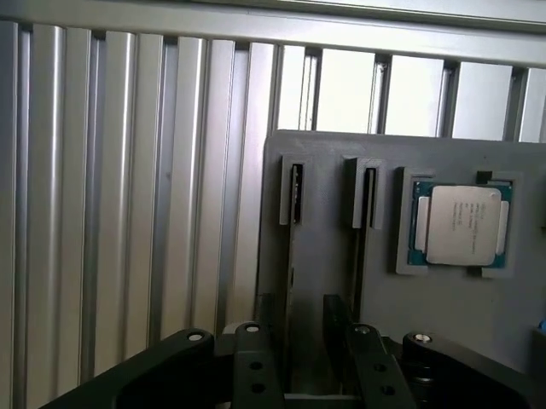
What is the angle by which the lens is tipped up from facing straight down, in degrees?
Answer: 4°
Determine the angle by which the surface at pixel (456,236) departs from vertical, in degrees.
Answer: 89°
